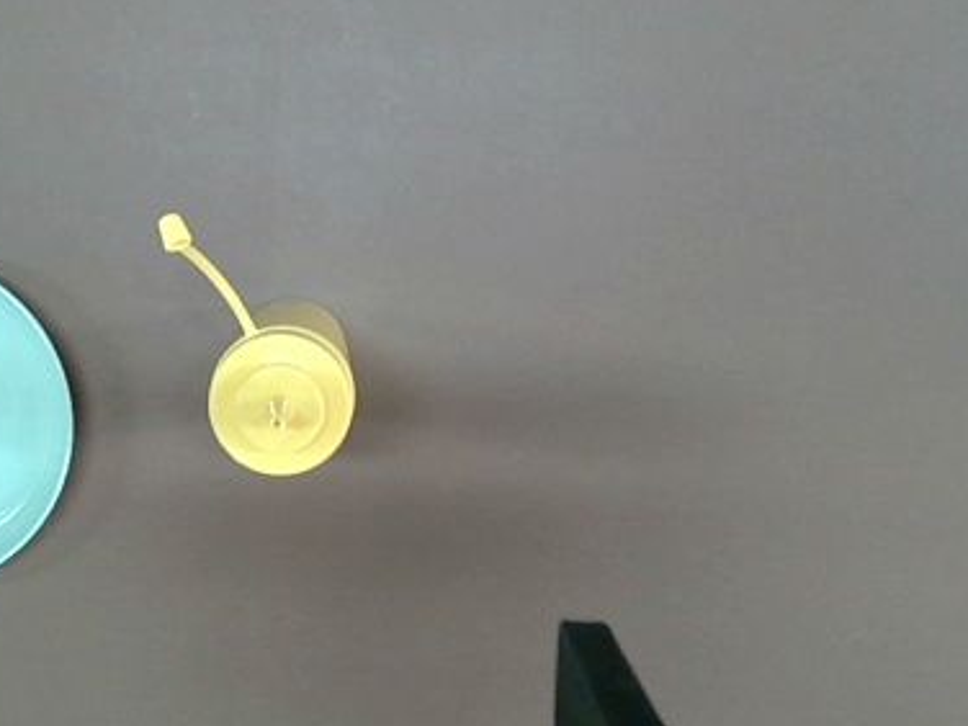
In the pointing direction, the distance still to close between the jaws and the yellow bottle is 0.25 m.
